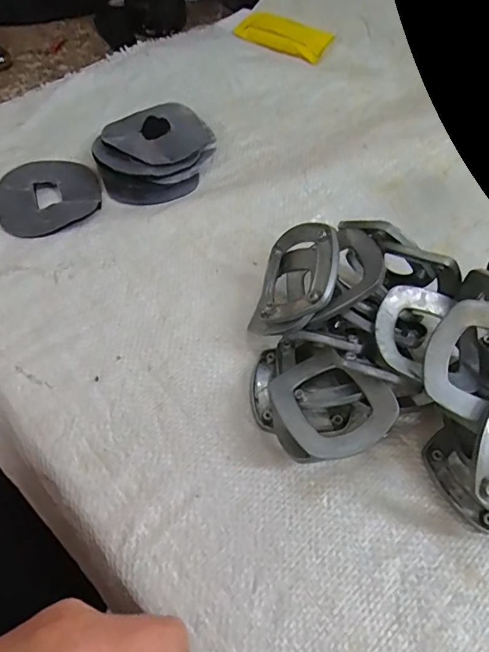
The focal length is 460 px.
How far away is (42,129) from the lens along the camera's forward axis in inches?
16.42

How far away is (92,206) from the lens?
355mm

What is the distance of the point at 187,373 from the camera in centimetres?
28.6

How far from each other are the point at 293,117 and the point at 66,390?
1.044 feet

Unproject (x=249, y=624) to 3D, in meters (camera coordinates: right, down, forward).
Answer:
(0.002, 0.140, 0.216)

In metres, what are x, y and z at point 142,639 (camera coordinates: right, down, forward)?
(-0.037, 0.114, 0.167)

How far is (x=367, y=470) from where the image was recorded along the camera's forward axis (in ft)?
0.836

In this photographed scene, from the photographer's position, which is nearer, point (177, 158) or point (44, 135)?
point (177, 158)

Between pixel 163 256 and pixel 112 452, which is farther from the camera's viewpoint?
pixel 163 256

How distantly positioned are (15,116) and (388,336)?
389 mm

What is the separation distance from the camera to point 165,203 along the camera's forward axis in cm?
36.3

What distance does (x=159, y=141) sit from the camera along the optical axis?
0.377 metres

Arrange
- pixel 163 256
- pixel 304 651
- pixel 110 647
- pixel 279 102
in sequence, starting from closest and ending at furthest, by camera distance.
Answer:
pixel 110 647, pixel 304 651, pixel 163 256, pixel 279 102

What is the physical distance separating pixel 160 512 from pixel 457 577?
15.3 cm

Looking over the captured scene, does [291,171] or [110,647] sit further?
[291,171]

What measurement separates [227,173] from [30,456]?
261mm

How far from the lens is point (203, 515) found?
0.794 feet

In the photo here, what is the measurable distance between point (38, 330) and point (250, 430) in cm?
15.2

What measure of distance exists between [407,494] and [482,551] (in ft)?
0.142

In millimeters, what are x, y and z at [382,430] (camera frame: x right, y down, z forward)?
(69, 52, 229)

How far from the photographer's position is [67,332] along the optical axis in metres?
0.298

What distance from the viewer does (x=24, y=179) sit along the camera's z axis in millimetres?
367

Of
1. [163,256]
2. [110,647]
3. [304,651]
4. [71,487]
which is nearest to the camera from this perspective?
[110,647]
